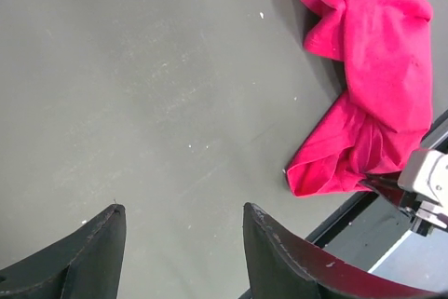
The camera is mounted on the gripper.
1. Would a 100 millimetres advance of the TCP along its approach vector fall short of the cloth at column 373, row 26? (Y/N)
Y
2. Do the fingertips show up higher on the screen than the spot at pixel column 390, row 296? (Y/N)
Y
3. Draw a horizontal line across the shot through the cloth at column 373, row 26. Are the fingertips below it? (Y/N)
Y
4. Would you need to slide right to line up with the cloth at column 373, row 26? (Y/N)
Y
